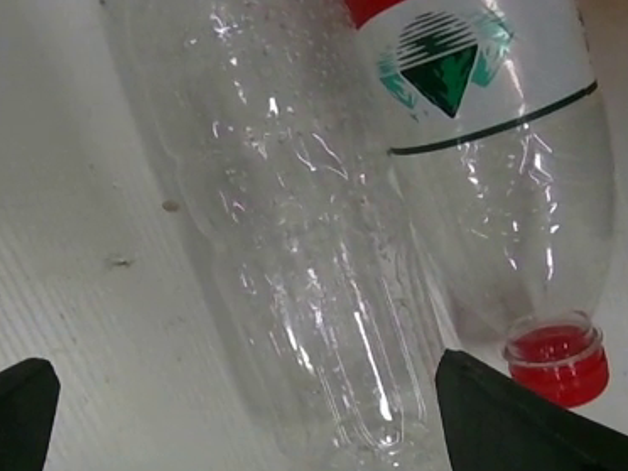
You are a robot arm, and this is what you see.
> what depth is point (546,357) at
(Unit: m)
0.22
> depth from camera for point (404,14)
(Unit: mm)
182
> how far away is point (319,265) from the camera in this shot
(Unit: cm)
25
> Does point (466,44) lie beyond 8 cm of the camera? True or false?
true
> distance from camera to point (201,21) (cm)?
22
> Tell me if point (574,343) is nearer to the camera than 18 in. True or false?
true
